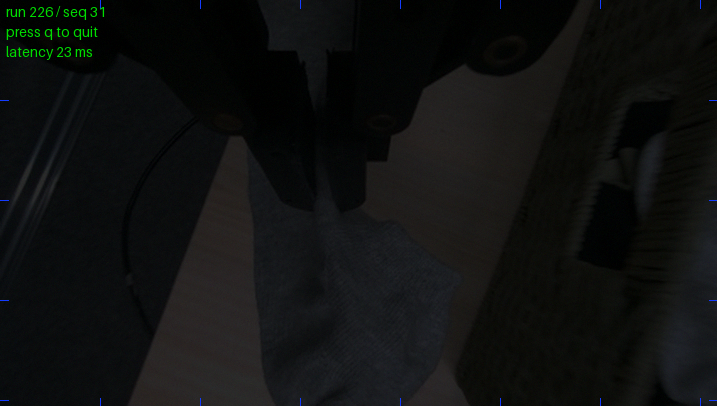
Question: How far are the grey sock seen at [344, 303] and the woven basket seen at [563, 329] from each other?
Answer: 93 mm

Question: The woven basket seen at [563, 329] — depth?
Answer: 139 mm

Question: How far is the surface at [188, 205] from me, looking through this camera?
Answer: 872 mm

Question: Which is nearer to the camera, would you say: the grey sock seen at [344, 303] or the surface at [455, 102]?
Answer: the grey sock seen at [344, 303]

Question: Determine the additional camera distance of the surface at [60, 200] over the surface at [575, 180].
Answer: 702 mm

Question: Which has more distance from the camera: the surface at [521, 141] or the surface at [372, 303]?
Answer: the surface at [521, 141]

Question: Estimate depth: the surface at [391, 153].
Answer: 227 mm

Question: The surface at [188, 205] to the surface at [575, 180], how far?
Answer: 866 mm

